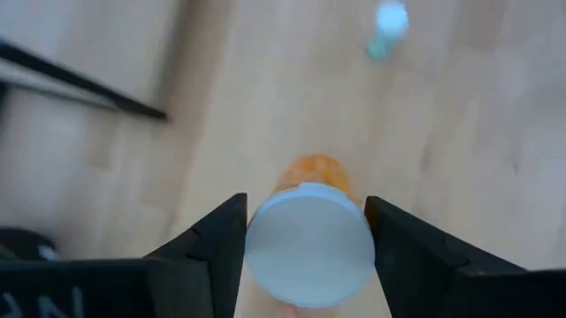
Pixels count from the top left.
Question: For this image, is the camera closer to the point at column 504, row 93 or not, when compared with the point at column 310, row 189?
Answer: Nope.

Question: Please tell me the depth of the point at column 111, row 124 as seen from the camera. Report lengths in centimeters.
Answer: 32.5 centimetres.

Question: Depth to the point at column 106, row 155, please. Report lengths in centimeters.
Answer: 32.3 centimetres.

Question: The point at column 57, row 86 — depth? Report lengths in centimeters.
Answer: 28.2 centimetres.

Question: What's the range from the camera to the point at column 529, row 23? Report lengths in centimeters.
Answer: 29.2 centimetres.

Question: How much distance separates the camera from the point at column 380, row 59? Report lengths in centimeters.
Answer: 30.3 centimetres.

